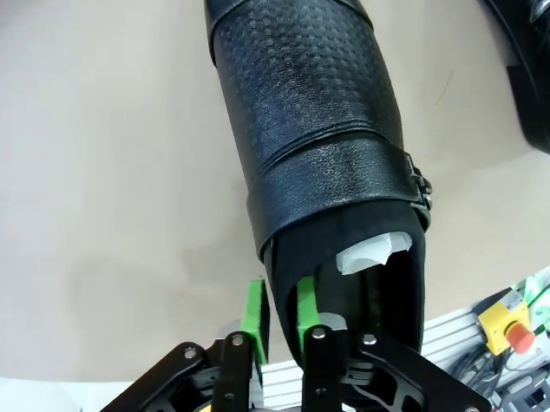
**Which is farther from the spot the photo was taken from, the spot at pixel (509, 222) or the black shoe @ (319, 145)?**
the spot at pixel (509, 222)

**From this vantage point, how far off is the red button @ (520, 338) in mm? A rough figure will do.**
312 millimetres

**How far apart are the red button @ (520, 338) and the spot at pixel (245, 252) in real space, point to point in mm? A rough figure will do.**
405 millimetres

